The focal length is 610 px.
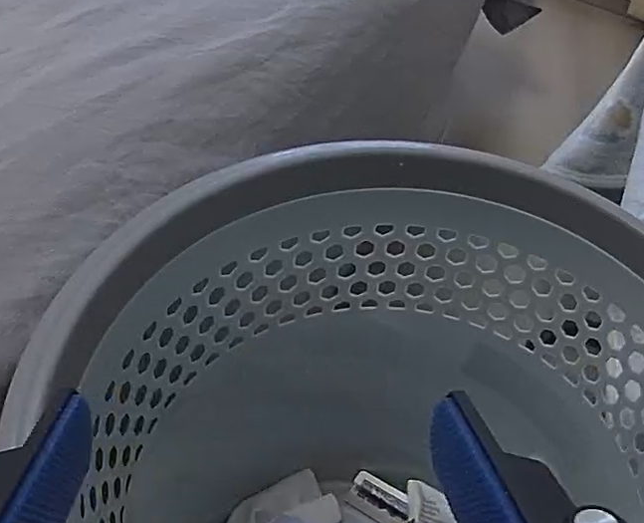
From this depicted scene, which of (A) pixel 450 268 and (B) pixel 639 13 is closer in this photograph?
(A) pixel 450 268

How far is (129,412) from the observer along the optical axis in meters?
0.218

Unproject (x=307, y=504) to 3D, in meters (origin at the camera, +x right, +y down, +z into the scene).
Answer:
(-0.007, 0.154, 0.367)

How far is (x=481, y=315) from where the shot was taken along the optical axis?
29.5 centimetres

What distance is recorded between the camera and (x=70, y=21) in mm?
287

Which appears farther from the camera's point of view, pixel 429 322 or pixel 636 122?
pixel 636 122

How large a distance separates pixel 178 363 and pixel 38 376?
93 millimetres

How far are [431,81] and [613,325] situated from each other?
472 millimetres

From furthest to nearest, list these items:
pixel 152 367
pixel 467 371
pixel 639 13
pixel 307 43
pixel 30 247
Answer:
pixel 639 13, pixel 307 43, pixel 467 371, pixel 152 367, pixel 30 247

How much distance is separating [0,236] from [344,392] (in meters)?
0.205

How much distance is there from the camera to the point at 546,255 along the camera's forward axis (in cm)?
26.0

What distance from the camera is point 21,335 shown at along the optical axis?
181 mm

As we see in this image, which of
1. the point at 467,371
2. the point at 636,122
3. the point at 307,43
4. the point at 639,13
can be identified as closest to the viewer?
the point at 467,371

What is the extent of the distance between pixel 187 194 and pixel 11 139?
8.2 centimetres

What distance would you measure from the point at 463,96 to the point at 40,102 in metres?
1.101

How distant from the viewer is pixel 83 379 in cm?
17.7

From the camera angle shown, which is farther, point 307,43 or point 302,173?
point 307,43

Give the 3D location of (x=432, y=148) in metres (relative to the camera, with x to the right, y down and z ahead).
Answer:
(0.047, -0.047, 0.251)

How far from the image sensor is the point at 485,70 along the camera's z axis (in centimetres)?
131.7

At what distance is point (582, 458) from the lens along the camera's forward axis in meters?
0.276

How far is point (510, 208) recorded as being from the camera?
256 millimetres

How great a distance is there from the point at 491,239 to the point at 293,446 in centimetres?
17.4

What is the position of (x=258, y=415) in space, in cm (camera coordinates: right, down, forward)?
(-3.3, 8.1, 31.3)
